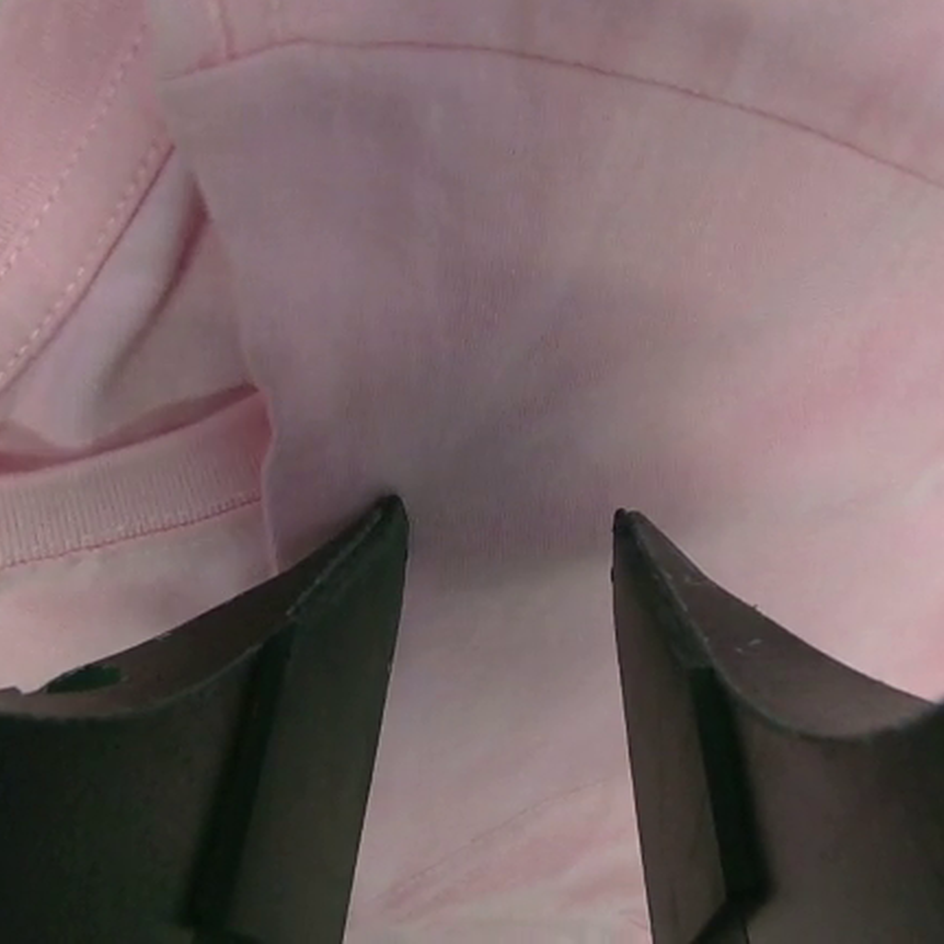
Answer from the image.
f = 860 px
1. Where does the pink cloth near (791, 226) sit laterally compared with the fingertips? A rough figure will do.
About 2 inches to the right, I think.
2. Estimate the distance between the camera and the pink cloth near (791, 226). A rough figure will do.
About 6 inches from the camera.
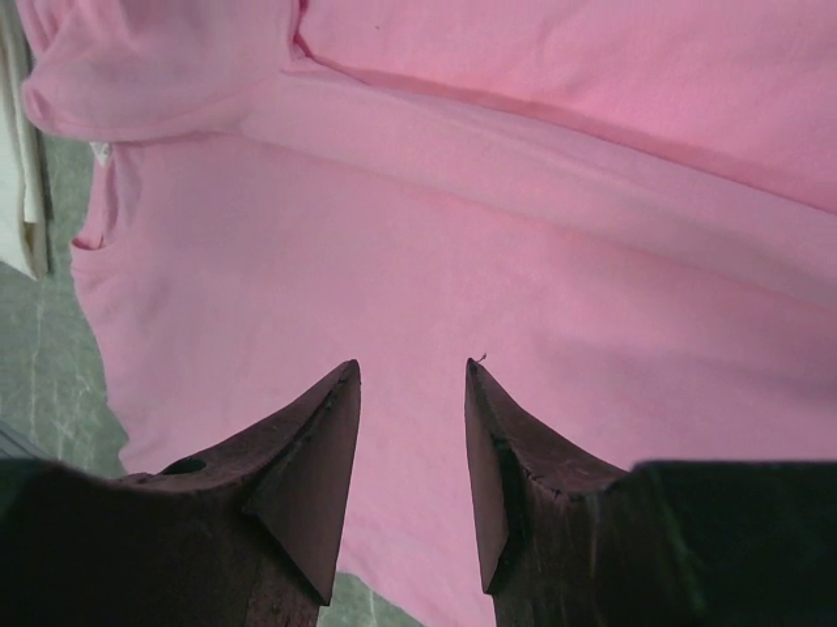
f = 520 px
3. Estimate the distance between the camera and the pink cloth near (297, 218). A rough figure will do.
About 11 inches from the camera.
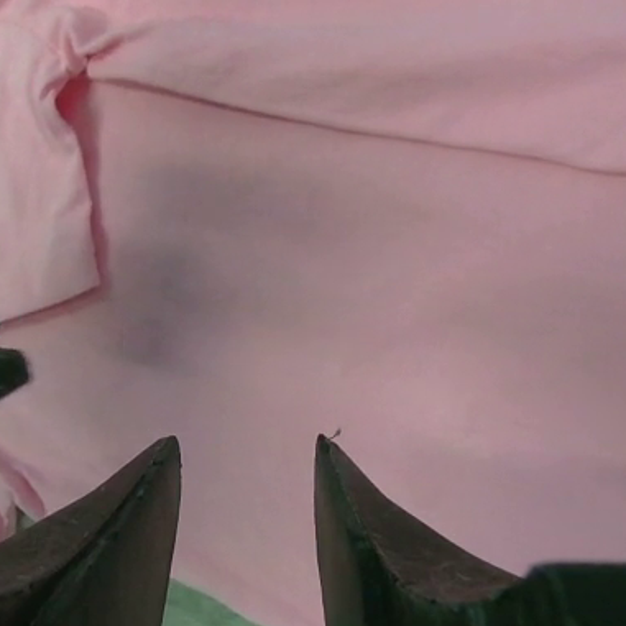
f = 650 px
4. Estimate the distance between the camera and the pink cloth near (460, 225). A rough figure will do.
About 9 inches from the camera.
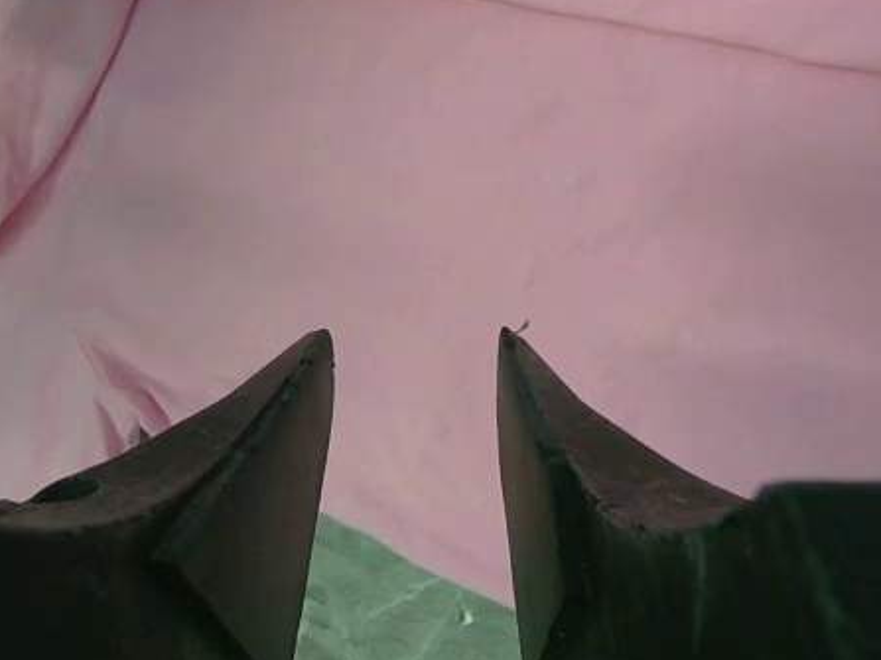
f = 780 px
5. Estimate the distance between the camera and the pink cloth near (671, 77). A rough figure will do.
About 9 inches from the camera.
